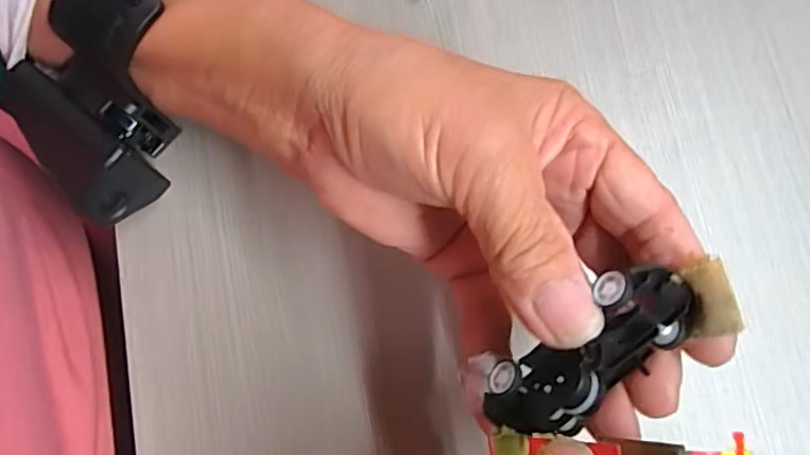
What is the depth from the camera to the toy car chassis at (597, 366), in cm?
16.4
